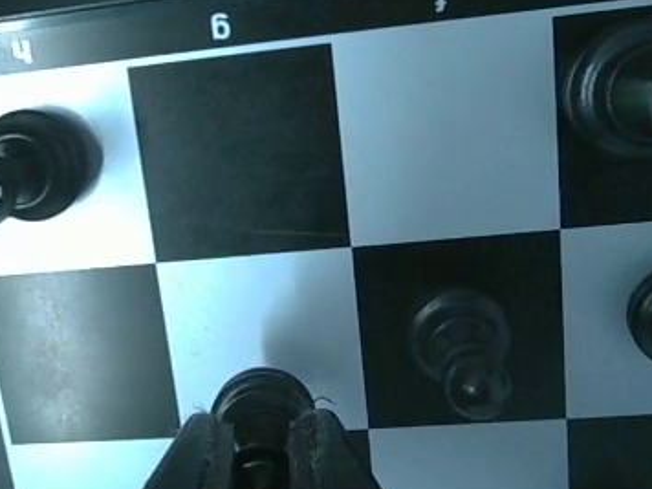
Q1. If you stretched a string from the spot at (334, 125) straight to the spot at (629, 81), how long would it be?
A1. 4.0 centimetres

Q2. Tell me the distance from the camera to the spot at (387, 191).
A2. 11.1 centimetres

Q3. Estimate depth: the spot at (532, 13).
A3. 10.4 centimetres

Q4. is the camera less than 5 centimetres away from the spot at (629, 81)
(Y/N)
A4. N

